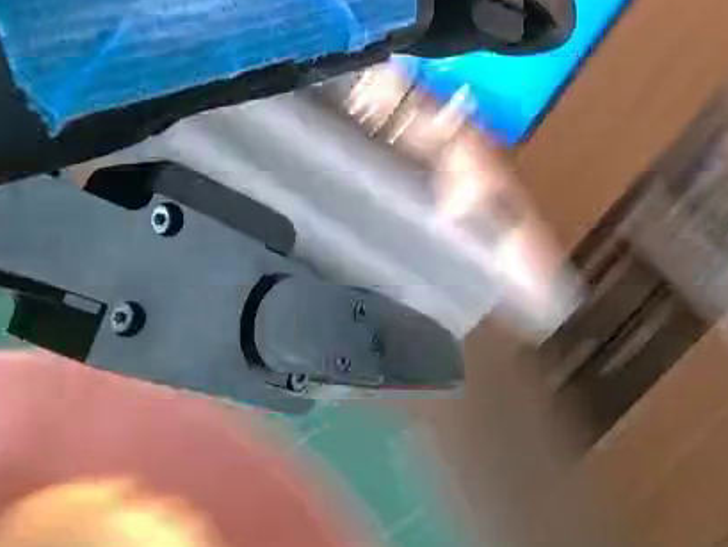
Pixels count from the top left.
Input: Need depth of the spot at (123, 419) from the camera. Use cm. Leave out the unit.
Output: 24.8
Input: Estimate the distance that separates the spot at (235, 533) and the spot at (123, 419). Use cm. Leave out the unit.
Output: 5.8
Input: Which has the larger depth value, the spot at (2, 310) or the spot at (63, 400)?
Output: spot at (2, 310)
